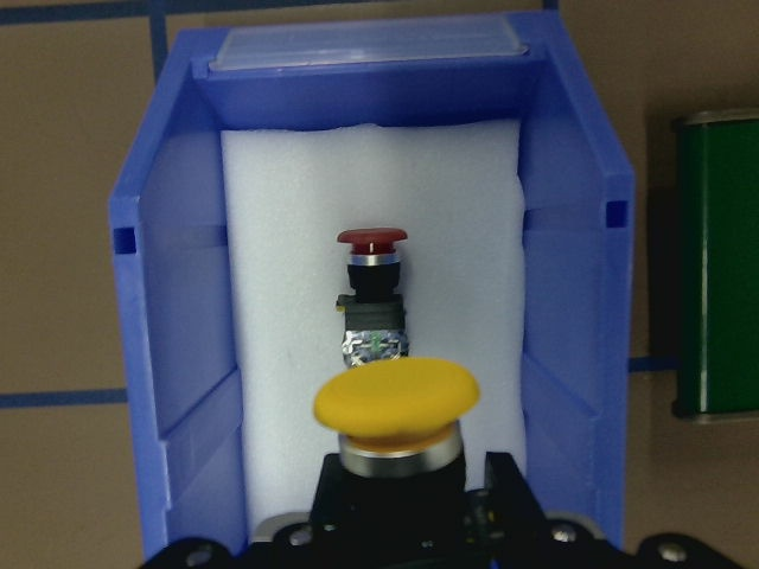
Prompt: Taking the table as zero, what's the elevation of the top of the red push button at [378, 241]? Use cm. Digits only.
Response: 6.1

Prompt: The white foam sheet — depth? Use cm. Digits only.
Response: 32.3

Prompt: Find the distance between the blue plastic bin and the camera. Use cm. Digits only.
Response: 24.7

